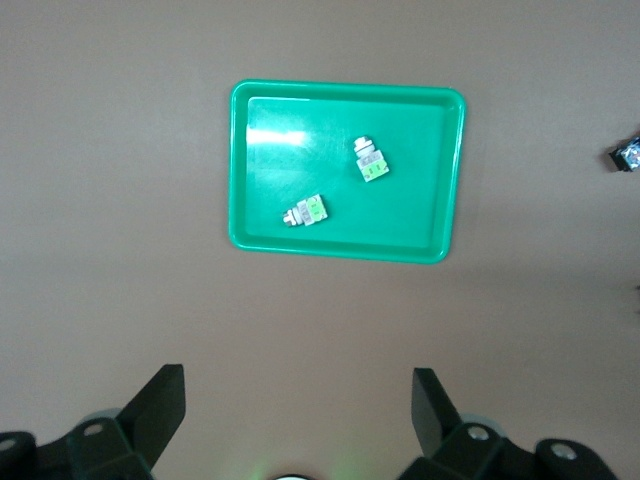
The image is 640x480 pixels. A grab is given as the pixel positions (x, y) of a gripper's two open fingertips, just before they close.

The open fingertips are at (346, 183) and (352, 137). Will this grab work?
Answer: No

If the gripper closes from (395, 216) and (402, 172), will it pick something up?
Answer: No

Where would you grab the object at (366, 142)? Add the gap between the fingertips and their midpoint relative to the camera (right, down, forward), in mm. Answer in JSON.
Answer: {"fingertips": [[351, 166], [385, 149]], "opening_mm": 57, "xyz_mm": [67, -129, 579]}

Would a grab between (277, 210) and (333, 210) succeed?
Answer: Yes

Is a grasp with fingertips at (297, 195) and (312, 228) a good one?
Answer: Yes

